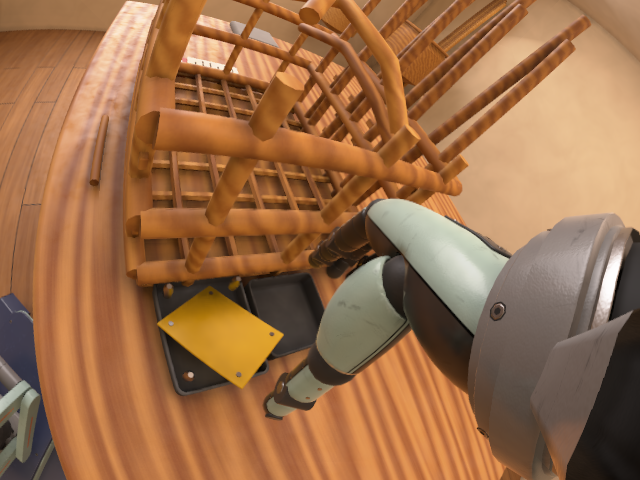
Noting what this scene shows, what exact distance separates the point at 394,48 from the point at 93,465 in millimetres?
2705

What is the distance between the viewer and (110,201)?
0.33 meters

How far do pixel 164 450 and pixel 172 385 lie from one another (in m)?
0.08

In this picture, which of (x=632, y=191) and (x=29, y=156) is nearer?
(x=29, y=156)

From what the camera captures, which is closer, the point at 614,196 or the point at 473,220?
the point at 614,196

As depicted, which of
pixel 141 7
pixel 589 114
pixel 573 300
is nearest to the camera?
pixel 573 300

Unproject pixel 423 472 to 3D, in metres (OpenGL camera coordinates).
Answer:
(0.189, -0.425, -0.370)

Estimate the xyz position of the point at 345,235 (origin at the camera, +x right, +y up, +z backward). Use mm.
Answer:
(15, 3, -162)

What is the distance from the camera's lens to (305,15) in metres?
0.17

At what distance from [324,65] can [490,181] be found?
221.4cm

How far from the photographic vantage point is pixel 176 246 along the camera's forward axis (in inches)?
13.39

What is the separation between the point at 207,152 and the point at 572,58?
2987 mm

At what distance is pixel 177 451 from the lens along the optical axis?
0.744 ft

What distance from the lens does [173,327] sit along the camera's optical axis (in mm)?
277

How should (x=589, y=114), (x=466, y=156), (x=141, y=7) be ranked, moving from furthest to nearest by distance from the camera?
(x=466, y=156)
(x=589, y=114)
(x=141, y=7)

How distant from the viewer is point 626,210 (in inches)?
49.27

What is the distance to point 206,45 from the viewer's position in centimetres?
72.6

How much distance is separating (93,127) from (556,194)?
2726mm

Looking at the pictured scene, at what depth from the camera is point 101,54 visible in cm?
44.8

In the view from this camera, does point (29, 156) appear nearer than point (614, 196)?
Yes

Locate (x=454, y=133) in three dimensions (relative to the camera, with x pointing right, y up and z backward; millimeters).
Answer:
(1317, 1043, -2426)

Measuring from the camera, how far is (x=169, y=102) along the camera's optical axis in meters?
0.14

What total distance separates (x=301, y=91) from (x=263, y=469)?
39.2cm
